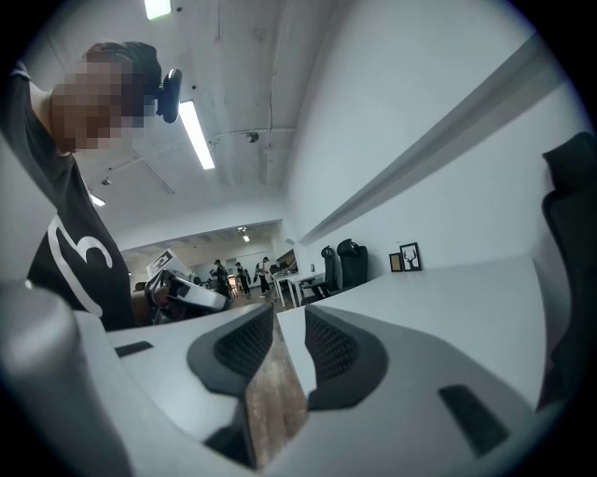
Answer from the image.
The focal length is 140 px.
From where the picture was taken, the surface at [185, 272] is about 0.23 metres away.
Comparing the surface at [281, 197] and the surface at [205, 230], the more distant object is the surface at [281, 197].
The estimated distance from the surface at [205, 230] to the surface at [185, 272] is 3.09 metres.
